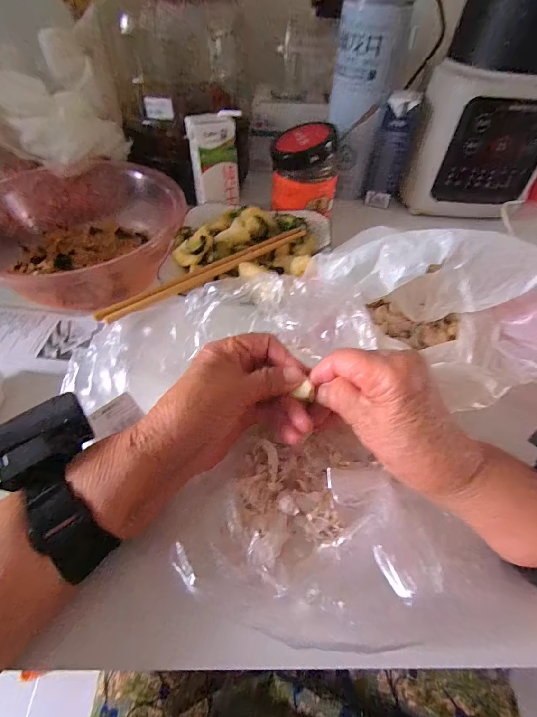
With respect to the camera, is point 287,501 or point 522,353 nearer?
point 287,501

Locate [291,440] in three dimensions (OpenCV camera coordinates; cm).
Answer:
(1.5, 5.5, 22.3)

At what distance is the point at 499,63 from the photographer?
1.277ft

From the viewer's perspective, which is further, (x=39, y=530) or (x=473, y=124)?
(x=473, y=124)

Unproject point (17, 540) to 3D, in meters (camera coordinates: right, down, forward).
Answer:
(-0.128, 0.093, 0.170)

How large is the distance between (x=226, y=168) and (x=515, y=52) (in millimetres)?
353

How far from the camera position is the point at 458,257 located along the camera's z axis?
0.246 metres

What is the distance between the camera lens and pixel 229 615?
0.669ft

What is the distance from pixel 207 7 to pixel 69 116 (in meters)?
0.190

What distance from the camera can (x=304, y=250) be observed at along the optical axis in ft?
1.281

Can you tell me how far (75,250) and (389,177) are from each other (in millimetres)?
431

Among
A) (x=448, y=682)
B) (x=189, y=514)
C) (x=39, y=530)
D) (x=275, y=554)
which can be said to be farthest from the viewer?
(x=448, y=682)

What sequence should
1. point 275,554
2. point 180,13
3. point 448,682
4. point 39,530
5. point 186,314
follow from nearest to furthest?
point 39,530 → point 275,554 → point 186,314 → point 180,13 → point 448,682

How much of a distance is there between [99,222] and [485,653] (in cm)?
55.5

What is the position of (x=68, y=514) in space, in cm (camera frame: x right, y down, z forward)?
(-11.0, 8.5, 18.2)

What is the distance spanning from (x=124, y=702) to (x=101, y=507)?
339 millimetres

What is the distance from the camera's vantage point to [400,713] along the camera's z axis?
0.376m

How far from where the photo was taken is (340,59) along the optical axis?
39.6 cm

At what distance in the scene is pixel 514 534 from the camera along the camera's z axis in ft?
0.594

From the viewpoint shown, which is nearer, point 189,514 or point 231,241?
point 189,514

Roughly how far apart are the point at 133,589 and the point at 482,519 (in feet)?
0.688

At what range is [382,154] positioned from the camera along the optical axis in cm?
45.7

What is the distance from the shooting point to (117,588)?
7.85 inches
